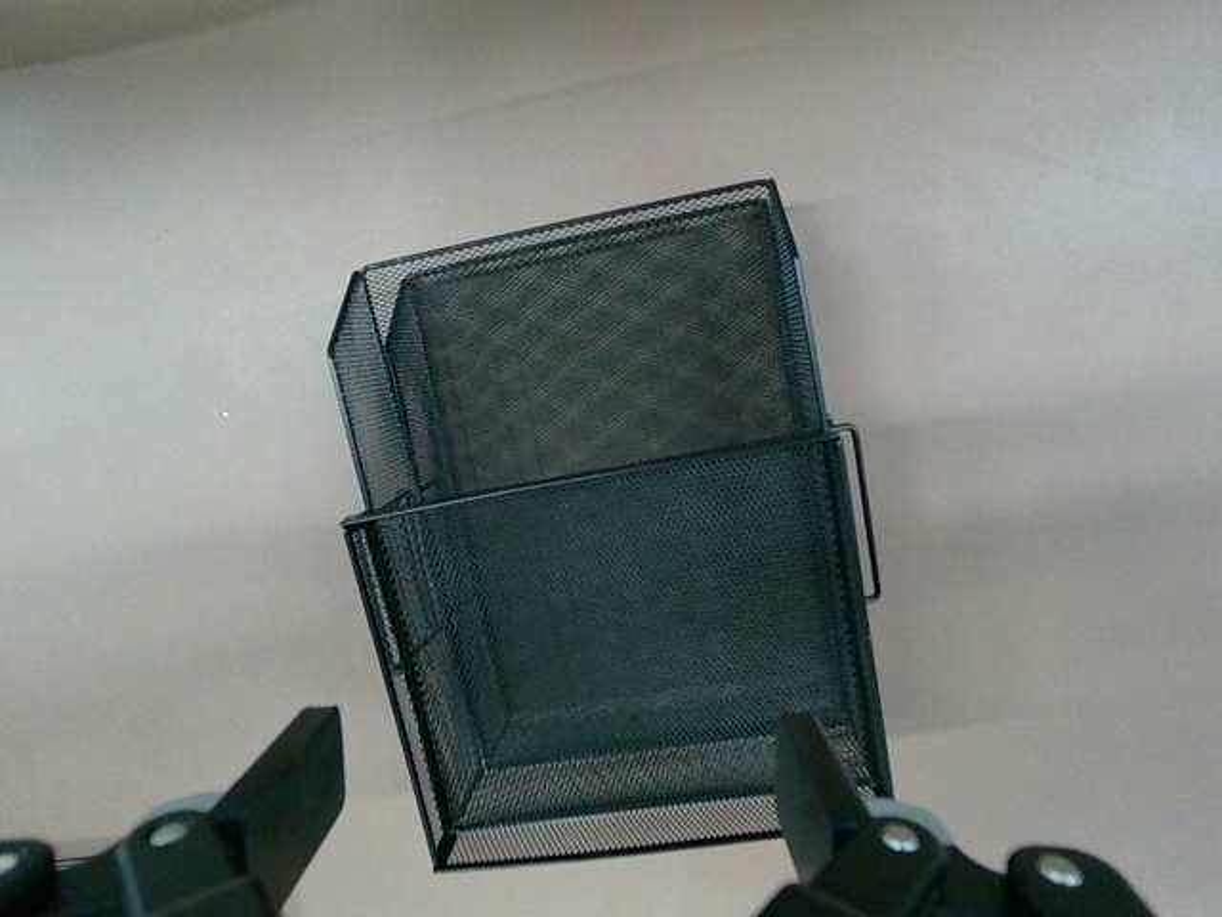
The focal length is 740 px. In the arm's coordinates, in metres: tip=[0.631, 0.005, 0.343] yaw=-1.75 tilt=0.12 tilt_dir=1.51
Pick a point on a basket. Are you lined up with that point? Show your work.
Basket: pixel (552, 803)
Going straight down, the gripper lands at: (653, 483)
Error right in the picture ≈ -0.053 m
Error up in the picture ≈ -0.170 m
Picture right, in the arm's axes = (cos(yaw), sin(yaw)) = (cos(-1.75), sin(-1.75)) = (-0.178, -0.984)
Picture up, in the arm's axes = (-sin(yaw), cos(yaw)) = (0.984, -0.178)
Move = error right · picture right + error up · picture up = -0.053 · (-0.178, -0.984) + (-0.170) · (0.984, -0.178) = (-0.158, 0.082) m
New position = tip + move = (0.631, 0.005) + (-0.158, 0.082) = (0.473, 0.087) m
Distance to move = √((-0.158)² + 0.082²) = 0.178 m
Lined up (within 0.02 m)? 0.178 ≥ 0.02, so no
